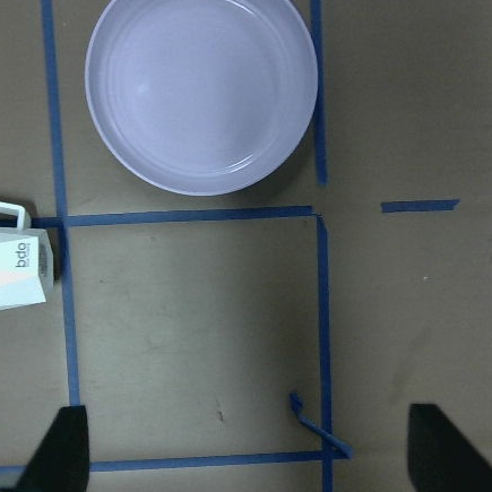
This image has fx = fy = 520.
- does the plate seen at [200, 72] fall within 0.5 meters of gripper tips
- yes
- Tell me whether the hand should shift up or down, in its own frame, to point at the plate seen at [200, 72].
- up
